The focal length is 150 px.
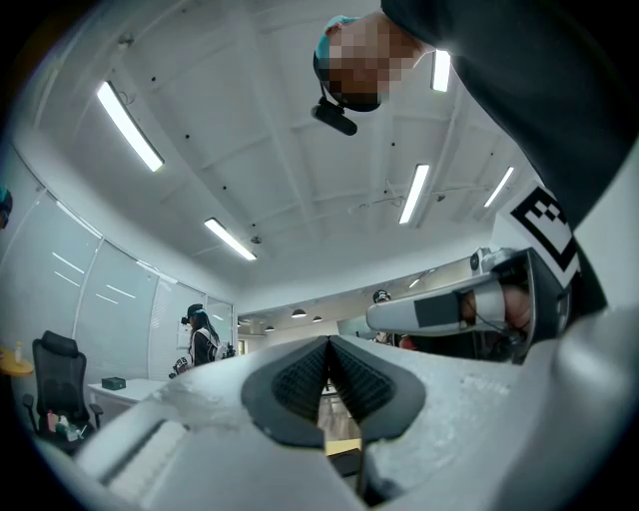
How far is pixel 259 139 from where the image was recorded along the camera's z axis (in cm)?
169.8

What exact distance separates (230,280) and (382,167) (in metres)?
4.074

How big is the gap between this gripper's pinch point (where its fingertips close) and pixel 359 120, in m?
2.631

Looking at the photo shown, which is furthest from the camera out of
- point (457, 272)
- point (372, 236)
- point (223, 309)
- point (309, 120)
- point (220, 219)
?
point (457, 272)

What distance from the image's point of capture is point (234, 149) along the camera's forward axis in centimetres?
171.0

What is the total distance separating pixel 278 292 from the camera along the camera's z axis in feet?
11.185

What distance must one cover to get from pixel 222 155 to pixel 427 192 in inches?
151.57

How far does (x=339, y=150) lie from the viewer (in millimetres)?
2070

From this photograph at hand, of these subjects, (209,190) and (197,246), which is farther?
(197,246)

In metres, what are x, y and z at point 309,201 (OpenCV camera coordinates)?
(-0.263, -1.082, 2.746)

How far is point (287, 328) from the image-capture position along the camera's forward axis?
5277mm

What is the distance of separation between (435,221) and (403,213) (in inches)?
91.89

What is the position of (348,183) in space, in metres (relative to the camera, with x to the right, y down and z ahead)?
(0.489, -1.408, 2.634)

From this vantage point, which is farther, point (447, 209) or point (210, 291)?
point (447, 209)

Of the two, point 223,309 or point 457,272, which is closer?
point 223,309

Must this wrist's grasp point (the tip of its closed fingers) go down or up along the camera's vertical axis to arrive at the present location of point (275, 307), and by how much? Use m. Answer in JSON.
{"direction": "down", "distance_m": 1.094}

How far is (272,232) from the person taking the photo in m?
3.294

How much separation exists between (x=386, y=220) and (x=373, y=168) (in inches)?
59.43

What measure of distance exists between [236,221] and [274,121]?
1.804m

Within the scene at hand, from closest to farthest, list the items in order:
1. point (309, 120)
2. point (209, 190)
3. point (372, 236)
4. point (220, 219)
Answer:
point (309, 120)
point (209, 190)
point (220, 219)
point (372, 236)

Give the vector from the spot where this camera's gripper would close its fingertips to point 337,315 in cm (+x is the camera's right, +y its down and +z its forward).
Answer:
(53.4, 203.4, 509.0)

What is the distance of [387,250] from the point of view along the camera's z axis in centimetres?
350.1

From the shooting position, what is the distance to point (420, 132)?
5.845ft

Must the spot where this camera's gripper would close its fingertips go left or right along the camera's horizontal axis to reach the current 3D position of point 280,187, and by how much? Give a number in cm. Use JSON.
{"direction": "left", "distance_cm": 76.1}

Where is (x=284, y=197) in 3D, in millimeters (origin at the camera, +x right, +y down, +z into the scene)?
(-725, -1140, 2653)

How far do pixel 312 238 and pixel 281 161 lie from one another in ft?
6.713

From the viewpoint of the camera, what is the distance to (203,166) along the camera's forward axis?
172.9 centimetres
